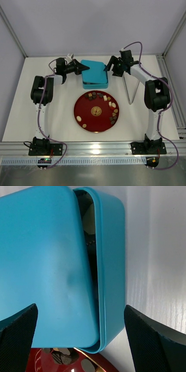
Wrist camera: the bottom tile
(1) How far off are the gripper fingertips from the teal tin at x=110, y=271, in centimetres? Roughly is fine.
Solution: 6 centimetres
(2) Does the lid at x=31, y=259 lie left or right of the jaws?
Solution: left
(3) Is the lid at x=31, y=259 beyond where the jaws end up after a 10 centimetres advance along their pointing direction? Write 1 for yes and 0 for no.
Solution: 0
